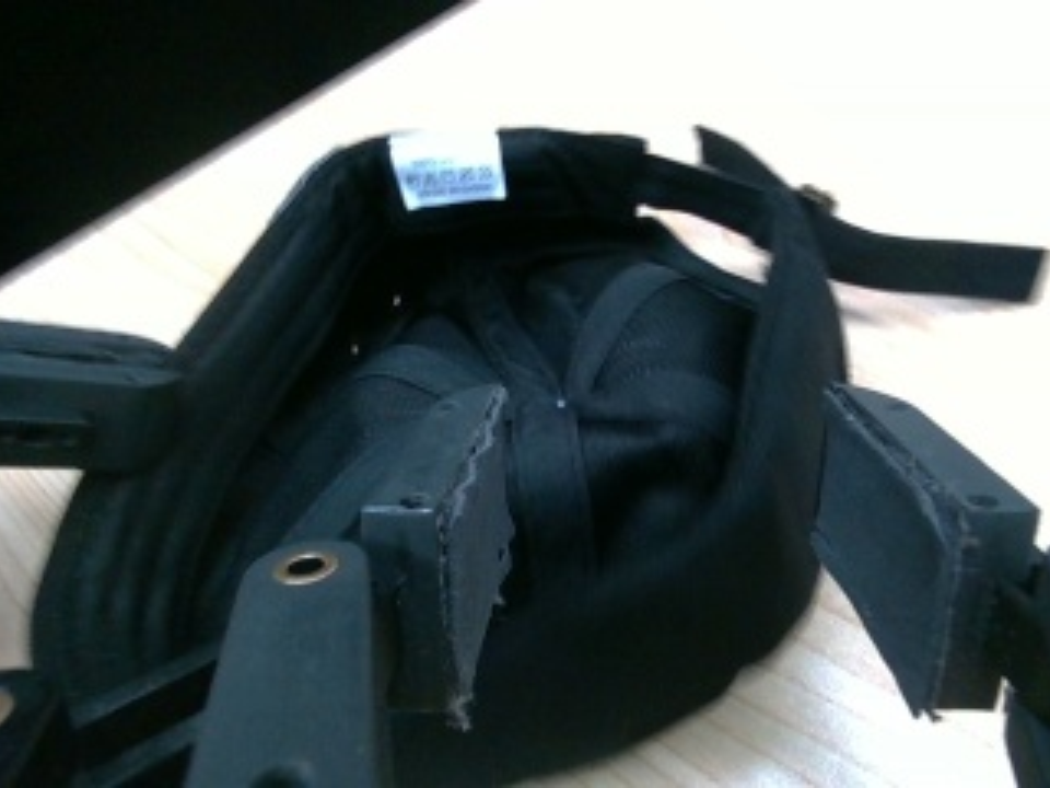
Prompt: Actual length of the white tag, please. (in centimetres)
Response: 3

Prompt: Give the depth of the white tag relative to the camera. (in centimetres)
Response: 20

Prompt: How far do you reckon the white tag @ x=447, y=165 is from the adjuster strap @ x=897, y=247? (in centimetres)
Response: 13

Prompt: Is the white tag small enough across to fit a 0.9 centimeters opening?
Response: no

